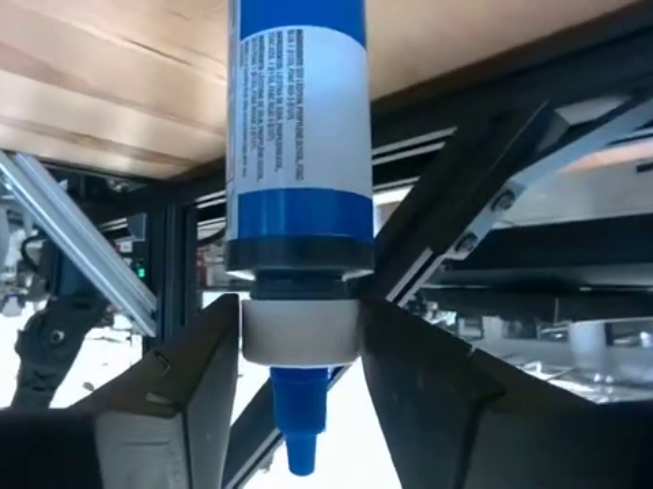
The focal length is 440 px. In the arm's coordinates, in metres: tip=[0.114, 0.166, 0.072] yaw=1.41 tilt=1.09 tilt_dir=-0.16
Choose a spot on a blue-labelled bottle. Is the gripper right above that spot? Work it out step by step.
Blue-labelled bottle: at (297, 136)
Where the gripper would land: (307, 3)
Offset right in the image ≈ -0.004 m
Offset up in the image ≈ 0.021 m, ignoring height (the point only appears below the landing spot because of the viewpoint)
Image right, in the arm's axes = (cos(yaw), sin(yaw)) = (cos(1.41), sin(1.41)) = (0.160, 0.987)
Image up, in the arm's axes = (-sin(yaw), cos(yaw)) = (-0.987, 0.160)
Move = offset right * image right + offset up * image up = -0.004 * (0.160, 0.987) + 0.021 * (-0.987, 0.160) = (-0.021, -0.001) m
New position = tip + move = (0.114, 0.166) + (-0.021, -0.001) = (0.093, 0.165) m
Length of the move = sqrt((-0.021)^2 + (-0.001)^2) = 0.021 m
Lined up (within 0.02 m)? 0.021 >= 0.02, so no
